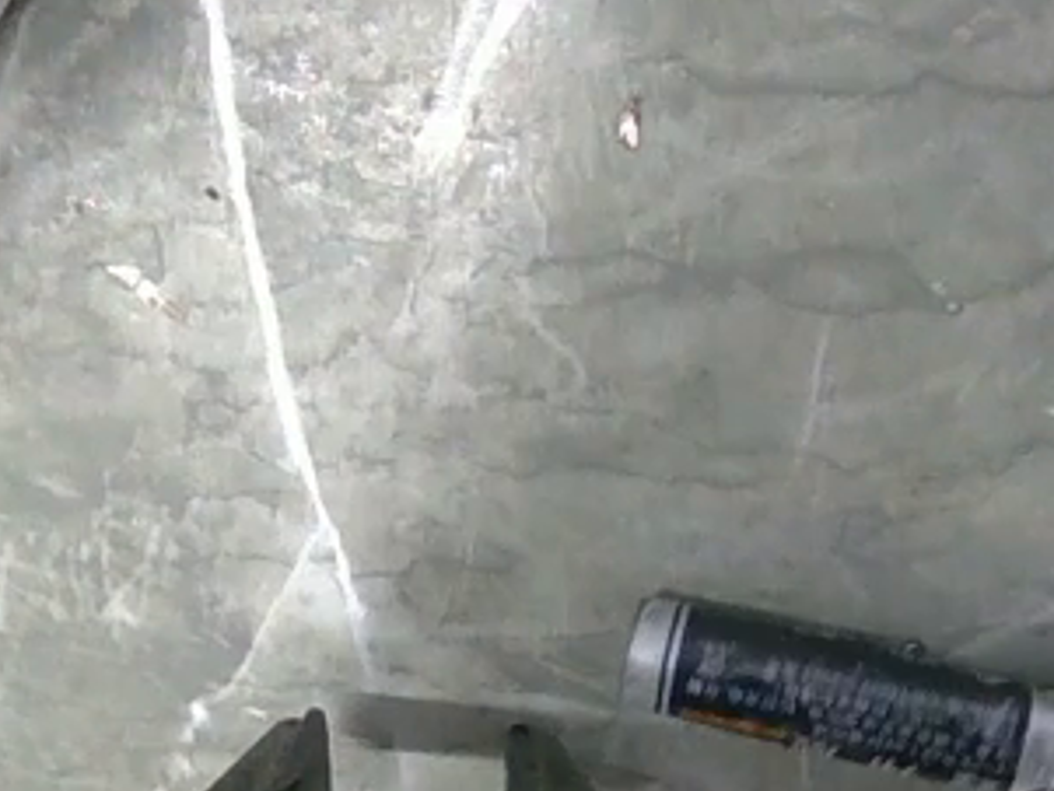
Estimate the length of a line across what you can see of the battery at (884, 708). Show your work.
True size ≈ 1.1 cm
Edge pixels: (872, 766), (899, 643)
Apparent size = √((899 − 872)² + (766 − 643)²) = 126 px
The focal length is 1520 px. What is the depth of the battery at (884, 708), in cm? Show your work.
Distance = focal length × true size / apparent size = 1520 × 1.1 / 126 = 13.3 cm
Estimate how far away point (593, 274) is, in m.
0.12
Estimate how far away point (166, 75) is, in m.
0.12
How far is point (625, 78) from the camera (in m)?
0.11
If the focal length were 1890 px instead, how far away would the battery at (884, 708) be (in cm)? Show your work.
Distance = focal length × true size / apparent size = 1890 × 1.1 / 126 = 16.5 cm
